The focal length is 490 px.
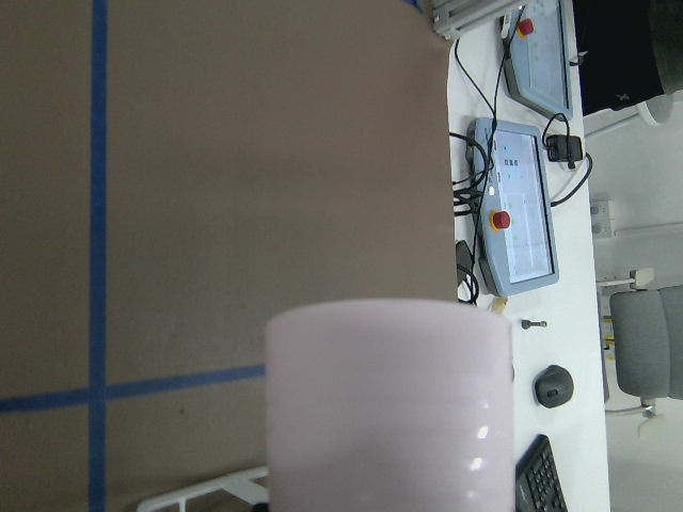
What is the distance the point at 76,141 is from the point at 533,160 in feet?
2.573

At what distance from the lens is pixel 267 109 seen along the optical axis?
403 millimetres

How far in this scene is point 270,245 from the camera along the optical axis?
0.413m

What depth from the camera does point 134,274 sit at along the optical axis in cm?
33.6

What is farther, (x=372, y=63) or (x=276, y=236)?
(x=372, y=63)

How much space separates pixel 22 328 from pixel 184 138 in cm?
16.1

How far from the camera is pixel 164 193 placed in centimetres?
34.8

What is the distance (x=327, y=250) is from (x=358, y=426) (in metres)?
0.351

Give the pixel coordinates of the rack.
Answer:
[202,493]

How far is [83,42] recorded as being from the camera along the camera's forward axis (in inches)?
12.06

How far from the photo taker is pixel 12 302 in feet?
0.944

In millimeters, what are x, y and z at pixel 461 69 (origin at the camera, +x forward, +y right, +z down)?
(775, 187, -290)

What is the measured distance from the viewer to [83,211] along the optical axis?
31.2 centimetres

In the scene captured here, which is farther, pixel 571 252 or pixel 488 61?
pixel 571 252

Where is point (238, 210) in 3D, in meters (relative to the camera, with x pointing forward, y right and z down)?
(0.390, -0.082, -0.035)

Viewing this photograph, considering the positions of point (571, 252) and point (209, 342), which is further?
point (571, 252)

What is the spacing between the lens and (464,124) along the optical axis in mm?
764

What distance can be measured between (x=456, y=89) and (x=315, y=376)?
72.9 cm

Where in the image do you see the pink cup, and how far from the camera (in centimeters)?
(391, 410), 10.9 centimeters
